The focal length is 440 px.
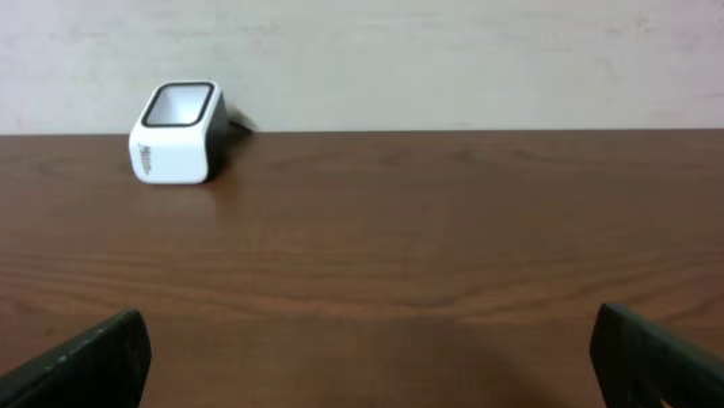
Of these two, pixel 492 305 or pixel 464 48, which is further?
pixel 464 48

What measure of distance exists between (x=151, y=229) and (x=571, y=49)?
516mm

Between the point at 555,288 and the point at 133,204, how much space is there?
1.356 ft

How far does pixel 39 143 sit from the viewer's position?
606mm

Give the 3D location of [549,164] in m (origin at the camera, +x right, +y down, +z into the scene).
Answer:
(0.215, -0.045, 0.501)

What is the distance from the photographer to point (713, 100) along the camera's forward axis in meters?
0.549

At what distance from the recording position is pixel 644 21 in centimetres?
50.5

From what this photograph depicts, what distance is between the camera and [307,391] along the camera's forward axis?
27.2cm

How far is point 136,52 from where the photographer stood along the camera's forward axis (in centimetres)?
56.2

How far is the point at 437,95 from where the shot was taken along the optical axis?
0.566 meters

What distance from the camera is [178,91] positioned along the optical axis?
20.20 inches

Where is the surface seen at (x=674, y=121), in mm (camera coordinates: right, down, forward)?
(409, -108, 565)

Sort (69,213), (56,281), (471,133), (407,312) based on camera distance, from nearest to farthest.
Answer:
(407,312), (56,281), (69,213), (471,133)

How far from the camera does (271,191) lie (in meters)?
0.473

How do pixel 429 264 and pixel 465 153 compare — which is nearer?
pixel 429 264

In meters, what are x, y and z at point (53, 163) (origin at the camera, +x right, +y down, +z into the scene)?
(-0.390, -0.052, 0.551)

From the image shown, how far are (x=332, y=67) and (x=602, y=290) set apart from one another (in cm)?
39.4

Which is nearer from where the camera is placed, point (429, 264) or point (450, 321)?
point (450, 321)

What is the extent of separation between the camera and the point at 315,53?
21.53 inches

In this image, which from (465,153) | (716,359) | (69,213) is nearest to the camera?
(716,359)

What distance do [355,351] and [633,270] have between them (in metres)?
0.233

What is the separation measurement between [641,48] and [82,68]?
2.352ft

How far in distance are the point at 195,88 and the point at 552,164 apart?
424mm
